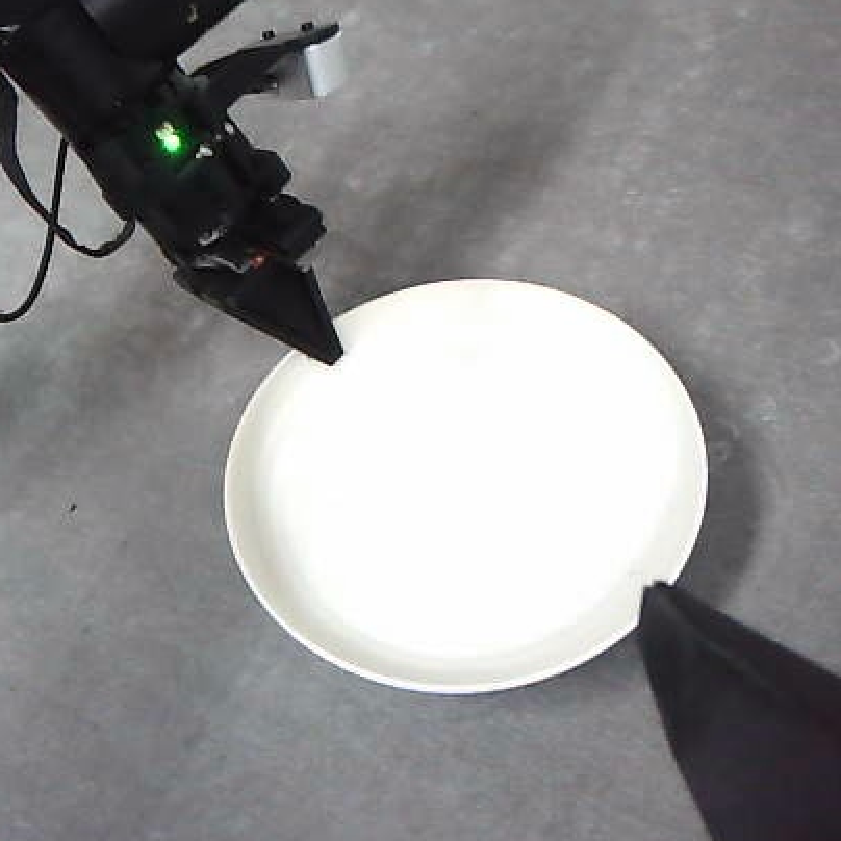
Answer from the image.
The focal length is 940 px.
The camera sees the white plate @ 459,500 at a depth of 43.9 cm.
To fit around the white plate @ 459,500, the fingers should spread 21.3 cm.
